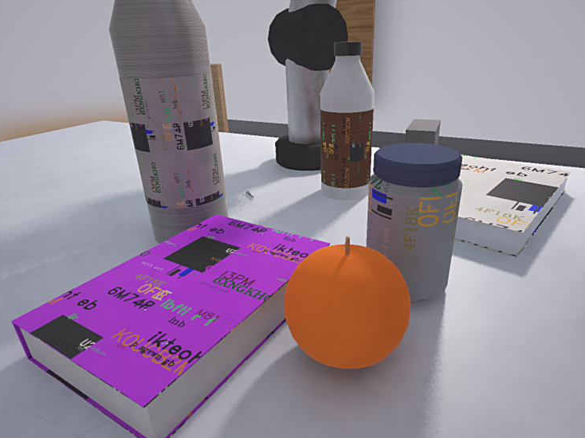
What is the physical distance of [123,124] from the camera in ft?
3.14

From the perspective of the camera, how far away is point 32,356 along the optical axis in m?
0.25

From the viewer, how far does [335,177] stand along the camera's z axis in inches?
18.11

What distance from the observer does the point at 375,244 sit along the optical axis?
27.7 centimetres

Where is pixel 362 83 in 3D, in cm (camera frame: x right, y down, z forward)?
(7.4, -14.4, 42.2)

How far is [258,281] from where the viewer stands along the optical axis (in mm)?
263

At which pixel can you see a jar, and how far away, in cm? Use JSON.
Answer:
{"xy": [415, 213], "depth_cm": 24.9}

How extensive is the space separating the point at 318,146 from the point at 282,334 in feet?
1.17

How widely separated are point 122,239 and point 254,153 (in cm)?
32.5

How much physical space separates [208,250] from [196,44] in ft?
0.54

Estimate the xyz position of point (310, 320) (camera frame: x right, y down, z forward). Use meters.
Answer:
(0.009, 0.052, 0.202)

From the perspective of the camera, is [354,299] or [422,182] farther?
[422,182]

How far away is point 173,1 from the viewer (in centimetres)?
30.6

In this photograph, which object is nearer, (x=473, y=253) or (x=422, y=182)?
(x=422, y=182)

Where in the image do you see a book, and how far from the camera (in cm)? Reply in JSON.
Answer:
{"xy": [167, 322], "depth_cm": 22.8}

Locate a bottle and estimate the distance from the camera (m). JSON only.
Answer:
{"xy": [346, 126], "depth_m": 0.431}

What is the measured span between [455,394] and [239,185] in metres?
0.38

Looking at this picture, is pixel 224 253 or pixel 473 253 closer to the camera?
pixel 224 253

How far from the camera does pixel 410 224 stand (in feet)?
0.83

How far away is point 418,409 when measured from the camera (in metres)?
0.20
